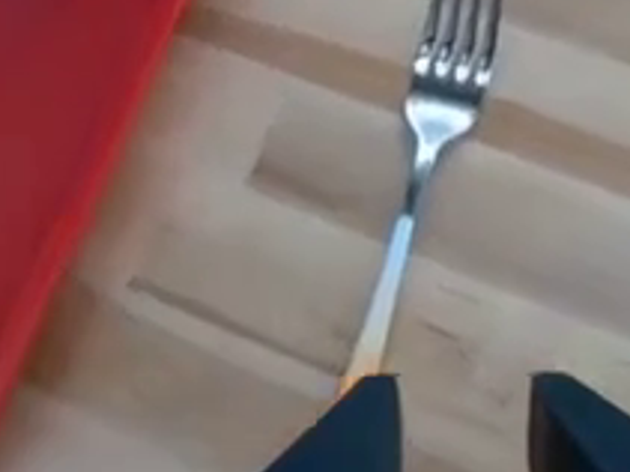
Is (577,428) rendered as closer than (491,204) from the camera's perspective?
Yes

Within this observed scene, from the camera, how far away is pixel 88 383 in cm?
32.8

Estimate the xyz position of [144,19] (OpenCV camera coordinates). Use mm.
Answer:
(-61, -78, 356)

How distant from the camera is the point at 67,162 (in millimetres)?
348

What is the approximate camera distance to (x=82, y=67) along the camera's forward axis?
356 mm

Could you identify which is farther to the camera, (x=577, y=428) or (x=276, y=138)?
(x=276, y=138)

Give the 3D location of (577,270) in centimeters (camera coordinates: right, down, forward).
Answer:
(8.6, 1.1, 31.1)

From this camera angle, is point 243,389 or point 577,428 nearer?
point 577,428

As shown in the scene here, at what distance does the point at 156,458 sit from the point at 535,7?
200 mm

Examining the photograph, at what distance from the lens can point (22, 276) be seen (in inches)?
13.37

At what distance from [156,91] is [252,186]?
0.051 metres

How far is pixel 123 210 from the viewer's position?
0.341m

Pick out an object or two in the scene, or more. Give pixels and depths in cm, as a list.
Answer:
- handle (371, 342): 31.6 cm

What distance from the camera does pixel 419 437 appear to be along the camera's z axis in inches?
12.08

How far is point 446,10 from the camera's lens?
13.37 inches

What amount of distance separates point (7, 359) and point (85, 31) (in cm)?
12.4

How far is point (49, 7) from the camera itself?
364 millimetres

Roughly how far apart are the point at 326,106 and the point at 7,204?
0.117 meters
